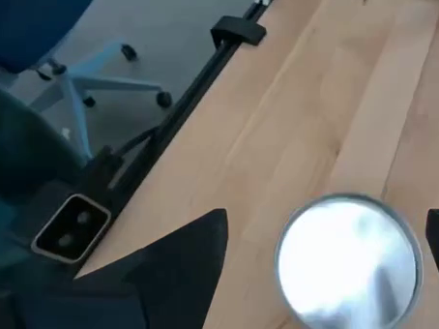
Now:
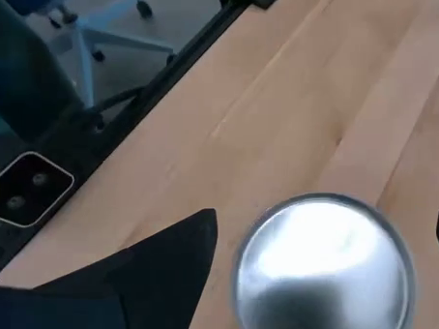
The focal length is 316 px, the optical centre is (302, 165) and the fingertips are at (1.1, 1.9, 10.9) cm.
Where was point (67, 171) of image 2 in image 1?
[104, 208]
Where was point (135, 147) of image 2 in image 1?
[157, 181]
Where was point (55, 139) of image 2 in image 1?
[90, 182]
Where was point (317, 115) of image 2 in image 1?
[315, 133]
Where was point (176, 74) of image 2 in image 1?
[184, 112]
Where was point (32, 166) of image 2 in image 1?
[77, 207]
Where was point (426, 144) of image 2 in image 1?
[414, 144]
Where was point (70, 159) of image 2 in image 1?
[104, 197]
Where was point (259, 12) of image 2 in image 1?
[251, 48]
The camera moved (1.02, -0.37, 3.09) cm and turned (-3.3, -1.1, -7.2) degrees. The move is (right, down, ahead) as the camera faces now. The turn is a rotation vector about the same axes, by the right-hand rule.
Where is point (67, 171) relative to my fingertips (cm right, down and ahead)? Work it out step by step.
Same point in image 1: (104, 208)
Lens distortion: small
With the camera's turn undone = (104, 208) rotated by (3.3, 1.1, 7.2) degrees = (110, 165)
Shift in x = 110 − 67 = 43 px
Pixels from centre = 110 − 302 = -192 px
Depth = (focal length × move right − pixels from centre × move ahead) / shift = (316 × 1.02 − (-192) × 3.09) / 43 = (322.32 − (-593.28)) / 43 = 915.6 / 43 = 21.3 cm
Right of the camera ≈ -16.1 cm
Down from the camera ≈ 0.4 cm
Offset = (right, down, depth) − fingertips = (-16.1, 0.4, 21.3) − (1.1, 1.9, 10.9) = (-17.2, -1.5, 10.4) cm
Between the fingers? no
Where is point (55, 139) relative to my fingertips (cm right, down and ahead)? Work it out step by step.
Same point in image 1: (90, 182)
Lens distortion: small
With the camera's turn undone = (90, 182) rotated by (3.3, 1.1, 7.2) degrees = (99, 138)
Shift in x = 99 − 55 = 44 px
Pixels from centre = 99 − 302 = -203 px
Depth = (focal length × move right − pixels from centre × move ahead) / shift = (316 × 1.02 − (-203) × 3.09) / 44 = (322.32 − (-627.27)) / 44 = 949.59 / 44 = 21.6 cm
Right of the camera ≈ -17.1 cm
Down from the camera ≈ -1.8 cm
Offset = (right, down, depth) − fingertips = (-17.1, -1.8, 21.6) − (1.1, 1.9, 10.9) = (-18.2, -3.7, 10.7) cm
Between the fingers? no
